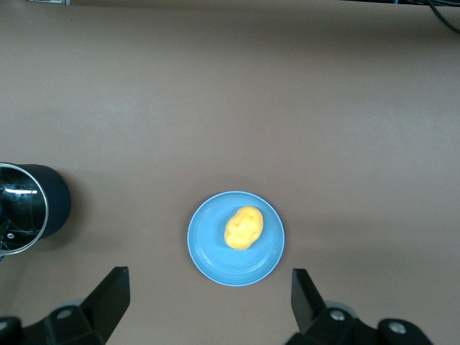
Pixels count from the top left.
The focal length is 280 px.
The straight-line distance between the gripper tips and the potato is 15 inches.
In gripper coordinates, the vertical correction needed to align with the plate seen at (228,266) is 7 inches down.
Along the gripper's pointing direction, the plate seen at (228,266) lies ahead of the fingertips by 16 inches.
